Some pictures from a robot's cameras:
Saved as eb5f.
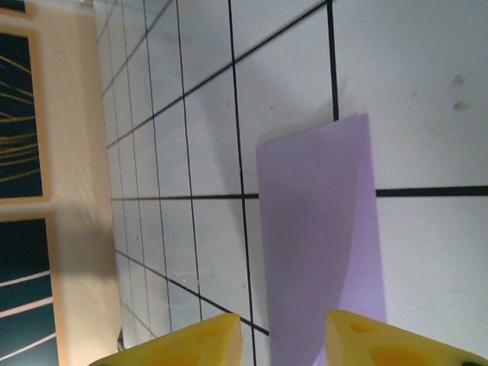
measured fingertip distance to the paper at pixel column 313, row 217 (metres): 0.110
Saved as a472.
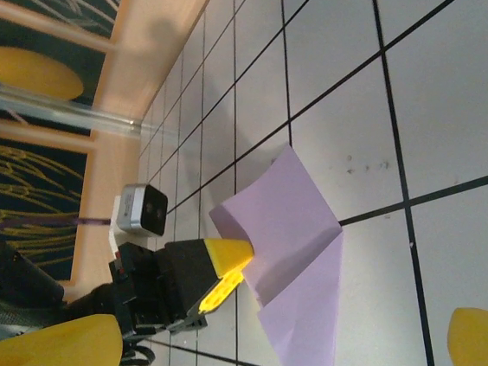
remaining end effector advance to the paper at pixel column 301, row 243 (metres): 0.149
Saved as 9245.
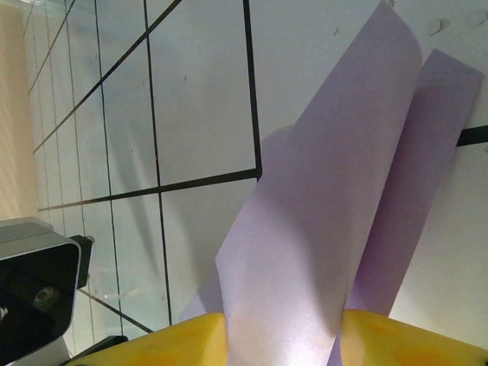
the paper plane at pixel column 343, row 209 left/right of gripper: right
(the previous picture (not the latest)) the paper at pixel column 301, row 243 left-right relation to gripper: right
